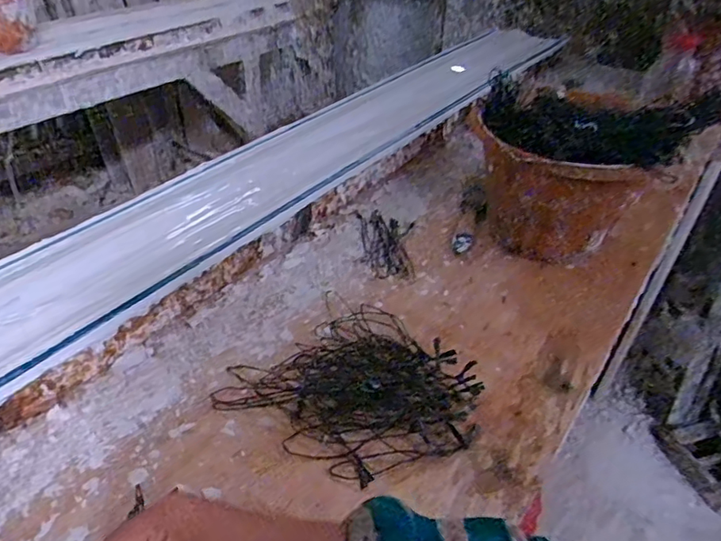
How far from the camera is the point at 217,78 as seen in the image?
1.730 m

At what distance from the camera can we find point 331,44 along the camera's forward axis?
222.1cm

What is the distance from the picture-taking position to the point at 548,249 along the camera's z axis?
71.8 cm

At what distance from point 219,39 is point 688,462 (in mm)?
1766

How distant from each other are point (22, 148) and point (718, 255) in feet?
8.469

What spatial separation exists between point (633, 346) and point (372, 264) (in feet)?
4.422

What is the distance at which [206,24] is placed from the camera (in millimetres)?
1671

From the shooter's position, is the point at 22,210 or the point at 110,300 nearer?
the point at 110,300

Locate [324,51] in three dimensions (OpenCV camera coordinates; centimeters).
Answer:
(-15.0, -91.1, 222.6)

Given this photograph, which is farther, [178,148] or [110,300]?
[178,148]

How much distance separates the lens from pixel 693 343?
5.338ft

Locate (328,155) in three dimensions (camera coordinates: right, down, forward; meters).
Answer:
(-0.049, -0.174, 0.815)

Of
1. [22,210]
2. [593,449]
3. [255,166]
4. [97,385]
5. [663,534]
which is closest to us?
[97,385]

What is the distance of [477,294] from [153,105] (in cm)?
209.8

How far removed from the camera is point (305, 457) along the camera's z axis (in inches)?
19.01

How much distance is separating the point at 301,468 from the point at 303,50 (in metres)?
2.109

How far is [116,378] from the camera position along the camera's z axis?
53.7 cm

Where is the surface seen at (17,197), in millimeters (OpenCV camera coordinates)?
(-1500, -318, 2280)

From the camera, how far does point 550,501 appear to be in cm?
147.0

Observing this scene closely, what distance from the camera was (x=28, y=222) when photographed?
90.98 inches

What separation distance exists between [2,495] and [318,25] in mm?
2115

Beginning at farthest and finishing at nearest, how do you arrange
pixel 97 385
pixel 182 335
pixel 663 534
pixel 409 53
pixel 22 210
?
1. pixel 22 210
2. pixel 409 53
3. pixel 663 534
4. pixel 182 335
5. pixel 97 385

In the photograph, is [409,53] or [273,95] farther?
[273,95]
